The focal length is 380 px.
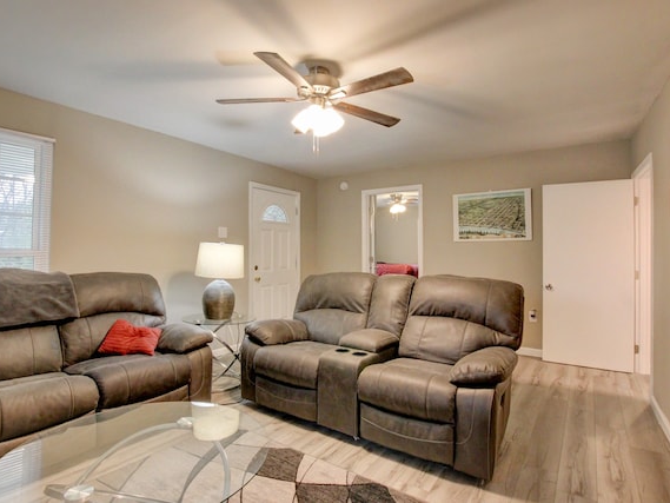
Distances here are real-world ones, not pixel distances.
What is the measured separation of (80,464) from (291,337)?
1.68m

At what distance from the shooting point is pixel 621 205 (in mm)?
3797

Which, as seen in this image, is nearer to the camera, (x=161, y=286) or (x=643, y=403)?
(x=643, y=403)

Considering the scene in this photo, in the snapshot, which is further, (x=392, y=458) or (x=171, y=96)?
(x=171, y=96)

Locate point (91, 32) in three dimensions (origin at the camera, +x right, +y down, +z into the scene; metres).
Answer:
(-1.32, -1.18, 2.04)

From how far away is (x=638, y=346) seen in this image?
3.76 metres

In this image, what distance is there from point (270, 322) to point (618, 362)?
347 centimetres

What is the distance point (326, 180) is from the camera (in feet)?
19.4

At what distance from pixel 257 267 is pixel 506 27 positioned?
3.66 meters

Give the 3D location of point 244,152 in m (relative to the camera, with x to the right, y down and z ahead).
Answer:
(-1.06, -1.16, 4.44)

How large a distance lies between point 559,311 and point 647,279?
81cm

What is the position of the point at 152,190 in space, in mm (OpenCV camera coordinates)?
(-1766, -591, 3662)

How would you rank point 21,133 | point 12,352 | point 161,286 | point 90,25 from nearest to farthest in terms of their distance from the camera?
point 90,25 → point 12,352 → point 21,133 → point 161,286

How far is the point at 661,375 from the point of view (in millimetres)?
2730

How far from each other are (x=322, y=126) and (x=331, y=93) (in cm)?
22

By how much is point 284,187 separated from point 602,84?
145 inches

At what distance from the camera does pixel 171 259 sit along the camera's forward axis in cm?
382

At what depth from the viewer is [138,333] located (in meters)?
2.81

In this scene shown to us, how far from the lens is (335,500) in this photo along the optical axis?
187cm

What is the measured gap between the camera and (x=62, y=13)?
74.1 inches

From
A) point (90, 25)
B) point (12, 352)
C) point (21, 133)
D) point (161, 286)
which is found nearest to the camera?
point (90, 25)

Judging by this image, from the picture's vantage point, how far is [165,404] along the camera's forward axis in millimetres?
2173

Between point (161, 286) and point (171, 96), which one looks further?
point (161, 286)
